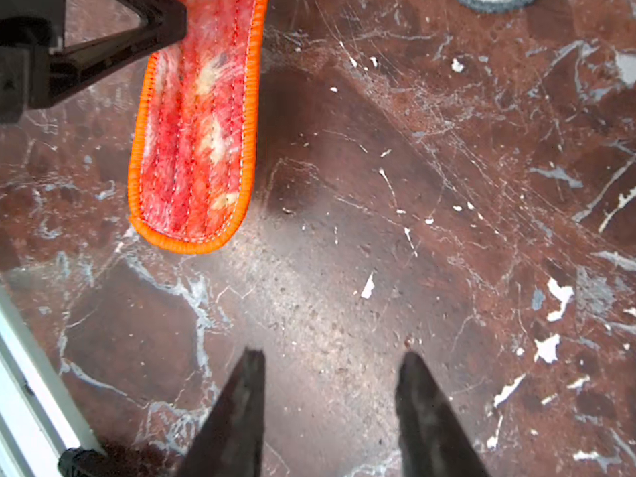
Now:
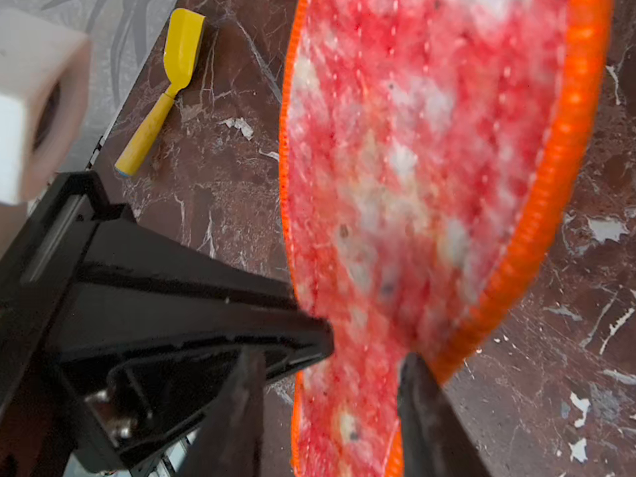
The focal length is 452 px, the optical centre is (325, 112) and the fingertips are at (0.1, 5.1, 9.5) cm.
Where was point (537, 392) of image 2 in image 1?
[503, 276]
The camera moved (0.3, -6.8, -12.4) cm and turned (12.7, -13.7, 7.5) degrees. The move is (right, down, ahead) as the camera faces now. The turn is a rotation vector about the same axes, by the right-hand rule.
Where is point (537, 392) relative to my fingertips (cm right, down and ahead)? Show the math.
Match in image 1: (503, 276)
Lens distortion: small
With the camera's turn undone = (503, 276) rotated by (-12.7, 13.7, -7.5) degrees = (712, 398)
Shift in x = 712 - 537 = 175 px
Pixels from centre = 712 - 325 = 387 px
Depth = (focal length * move right - pixels from centre * move ahead) / shift = (452 * 0.3 - 387 * (-12.4)) / 175 = (135.6 - (-4798.8)) / 175 = 4934.4 / 175 = 28.2 cm
Right of the camera ≈ 13.3 cm
Down from the camera ≈ 16.3 cm
From the fingertips = (right, down, depth) - fingertips = (13.3, 16.3, 28.2) - (0.1, 5.1, 9.5) = (13.2, 11.2, 18.7) cm
Would the fingertips close on that exact spot? no
